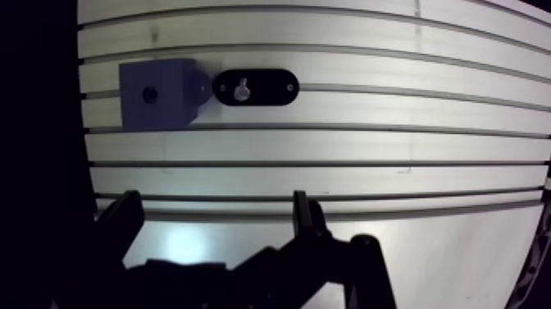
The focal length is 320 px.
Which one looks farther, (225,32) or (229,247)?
(229,247)

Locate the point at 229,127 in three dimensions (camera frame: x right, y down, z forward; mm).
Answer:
(-55, -46, 405)

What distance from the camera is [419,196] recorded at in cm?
43.5

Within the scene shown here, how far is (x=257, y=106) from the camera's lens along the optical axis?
0.39 metres

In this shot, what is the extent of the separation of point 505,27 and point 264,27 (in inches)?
14.73

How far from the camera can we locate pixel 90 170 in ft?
1.35

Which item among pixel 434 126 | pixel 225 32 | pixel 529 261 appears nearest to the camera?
pixel 225 32

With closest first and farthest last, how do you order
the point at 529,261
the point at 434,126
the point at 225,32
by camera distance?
the point at 225,32 → the point at 434,126 → the point at 529,261

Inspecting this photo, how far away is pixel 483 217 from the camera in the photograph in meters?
0.43

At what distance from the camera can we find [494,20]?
35.2cm

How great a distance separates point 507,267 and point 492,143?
0.27 m

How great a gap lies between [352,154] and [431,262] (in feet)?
0.79

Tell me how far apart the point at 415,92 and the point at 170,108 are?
315mm

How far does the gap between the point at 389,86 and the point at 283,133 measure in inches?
6.09

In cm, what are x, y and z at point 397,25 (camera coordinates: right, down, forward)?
(16.4, -18.0, 36.1)

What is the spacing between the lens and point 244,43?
36.8 centimetres

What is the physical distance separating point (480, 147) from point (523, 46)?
7.60 inches

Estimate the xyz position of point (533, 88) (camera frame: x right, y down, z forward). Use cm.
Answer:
(43.9, -12.5, 38.1)

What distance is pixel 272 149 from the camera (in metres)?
0.41

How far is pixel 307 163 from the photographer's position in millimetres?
422

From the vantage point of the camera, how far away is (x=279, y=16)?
359 millimetres

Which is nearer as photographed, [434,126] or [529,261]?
[434,126]
